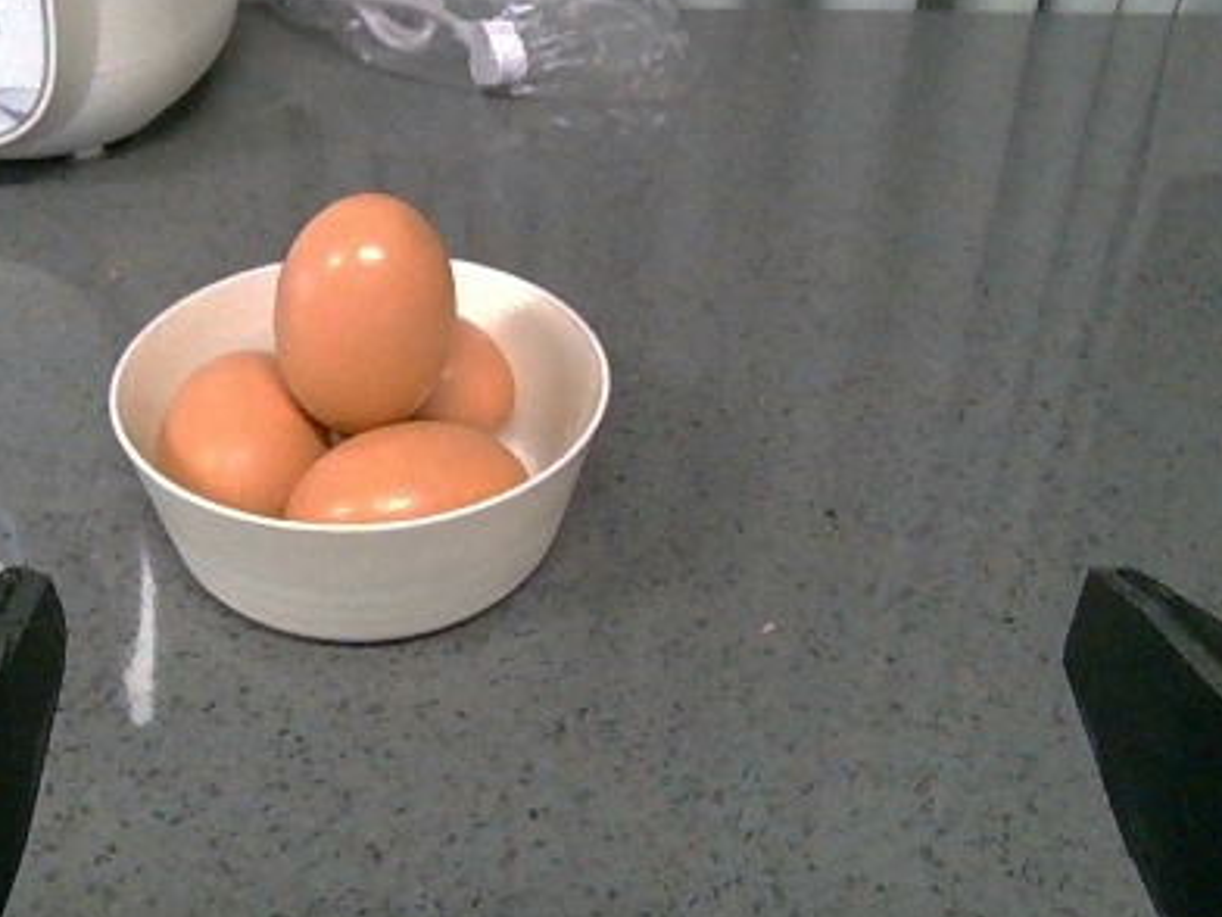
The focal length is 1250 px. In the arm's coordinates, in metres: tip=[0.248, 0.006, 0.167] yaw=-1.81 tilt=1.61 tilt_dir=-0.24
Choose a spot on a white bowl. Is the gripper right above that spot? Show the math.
White bowl: at (369, 566)
Where the gripper would land: below the picture
Offset right in the picture ≈ -0.025 m
Offset up in the picture ≈ 0.125 m
Picture right, in the arm's axes = (cos(yaw), sin(yaw)) = (cos(-1.81), sin(-1.81)) = (-0.237, -0.972)
Picture up, in the arm's axes = (-sin(yaw), cos(yaw)) = (0.972, -0.237)
Move = offset right · picture right + offset up · picture up = -0.025 · (-0.237, -0.972) + 0.125 · (0.972, -0.237) = (0.127, -0.005) m
New position = tip + move = (0.248, 0.006) + (0.127, -0.005) = (0.375, 0.001) m
Length of the move = √(0.127² + (-0.005)²) = 0.127 m
Lined up (within 0.02 m)? 0.127 ≥ 0.02, so no
